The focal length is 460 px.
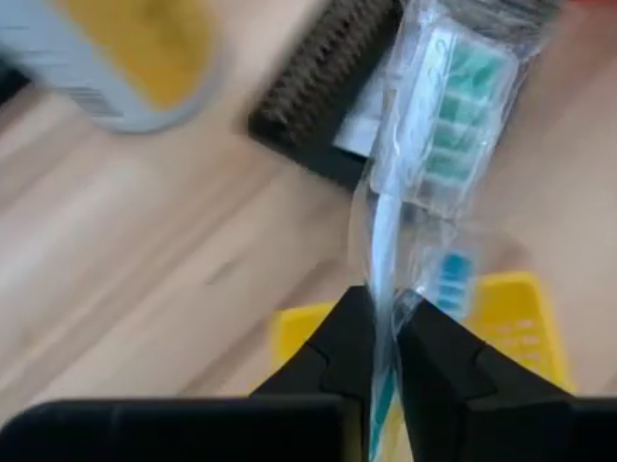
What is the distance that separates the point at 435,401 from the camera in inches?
2.67

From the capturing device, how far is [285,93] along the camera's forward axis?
24.4 cm

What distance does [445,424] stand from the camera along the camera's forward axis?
64 mm

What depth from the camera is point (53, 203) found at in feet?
0.986

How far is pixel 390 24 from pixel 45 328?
281 millimetres

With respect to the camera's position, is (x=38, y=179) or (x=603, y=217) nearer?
(x=603, y=217)

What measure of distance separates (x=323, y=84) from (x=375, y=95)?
3.2 centimetres

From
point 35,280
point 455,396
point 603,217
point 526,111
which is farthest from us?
point 35,280

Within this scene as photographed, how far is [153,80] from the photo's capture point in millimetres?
258

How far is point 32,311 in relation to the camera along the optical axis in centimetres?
28.2

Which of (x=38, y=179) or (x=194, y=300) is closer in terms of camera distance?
(x=194, y=300)

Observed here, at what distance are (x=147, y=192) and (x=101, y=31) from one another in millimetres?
100

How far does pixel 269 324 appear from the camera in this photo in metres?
0.253

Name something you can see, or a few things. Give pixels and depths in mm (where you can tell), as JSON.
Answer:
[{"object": "toothbrush", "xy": [429, 118]}, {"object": "yellow basket", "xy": [505, 326], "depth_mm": 183}]

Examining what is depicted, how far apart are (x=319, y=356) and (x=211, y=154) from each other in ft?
0.775

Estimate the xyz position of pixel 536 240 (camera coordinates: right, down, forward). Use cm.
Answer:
(12.4, 0.5, 23.7)

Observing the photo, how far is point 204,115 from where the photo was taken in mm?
298

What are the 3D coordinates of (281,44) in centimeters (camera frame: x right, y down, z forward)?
(-1.8, -12.4, 30.3)
